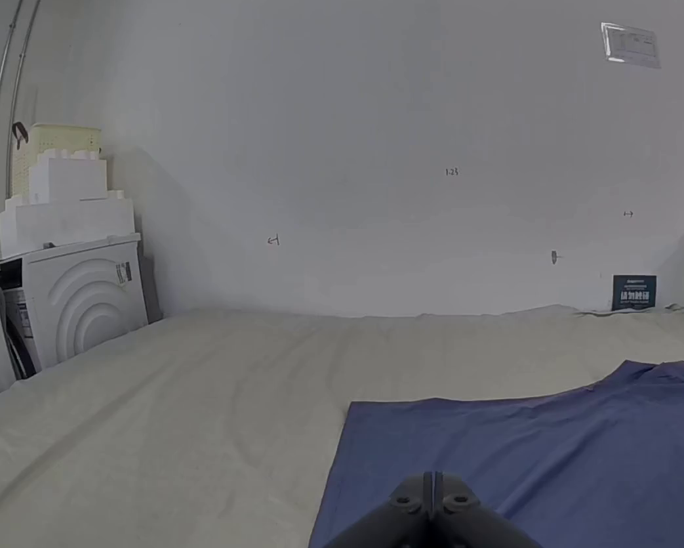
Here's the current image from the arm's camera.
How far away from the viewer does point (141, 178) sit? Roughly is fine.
1.54 m
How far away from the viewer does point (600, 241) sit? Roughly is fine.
1.02 m
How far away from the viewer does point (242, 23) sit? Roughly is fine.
1.30 m
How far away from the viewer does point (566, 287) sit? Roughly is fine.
1.07 m
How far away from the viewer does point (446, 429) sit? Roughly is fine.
0.47 m
